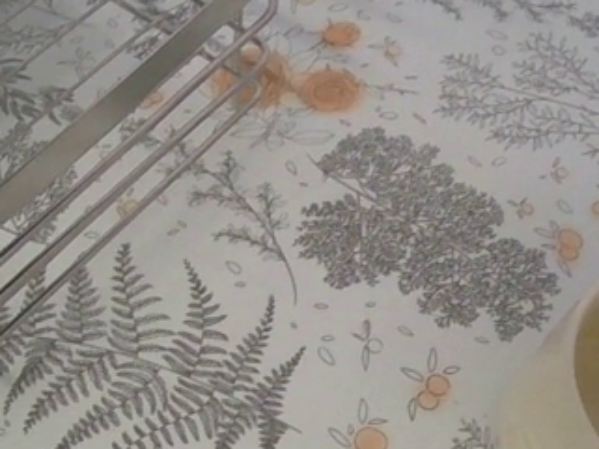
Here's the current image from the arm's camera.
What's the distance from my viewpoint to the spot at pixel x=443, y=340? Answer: The camera is 33.8 centimetres from the spot at pixel x=443, y=340.
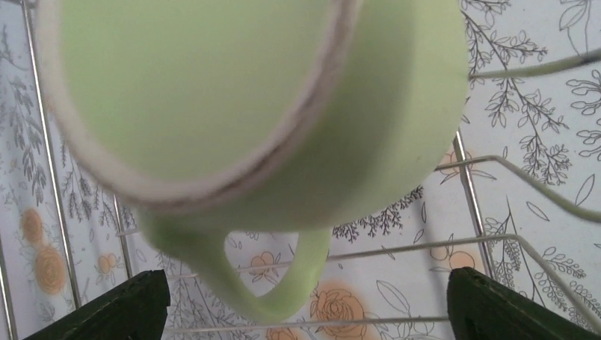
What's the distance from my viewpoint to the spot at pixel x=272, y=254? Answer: The camera is 18.5 centimetres from the spot at pixel x=272, y=254.
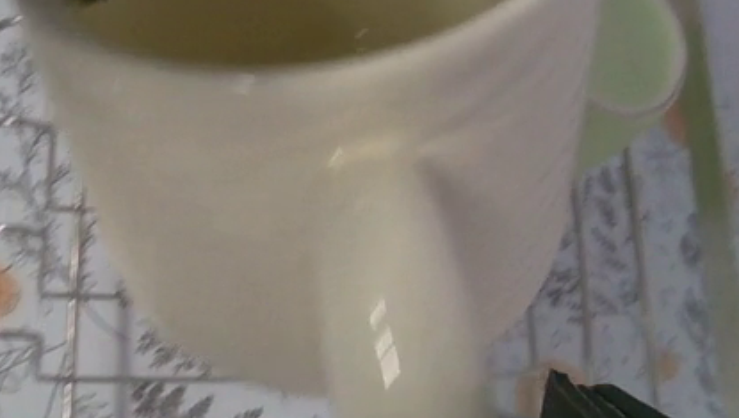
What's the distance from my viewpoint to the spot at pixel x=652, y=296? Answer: The camera is 40.6 centimetres from the spot at pixel x=652, y=296.
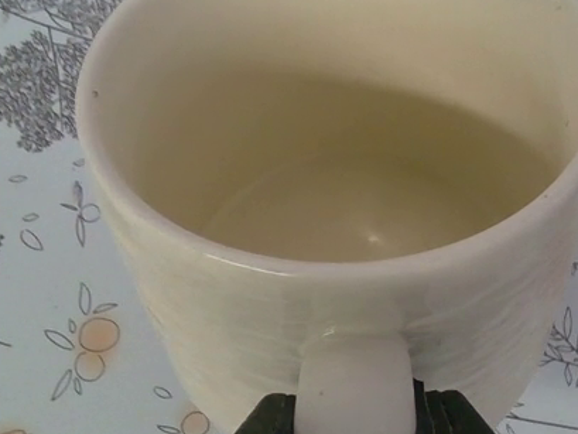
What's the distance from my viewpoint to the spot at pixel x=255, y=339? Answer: The camera is 9.8 centimetres from the spot at pixel x=255, y=339.
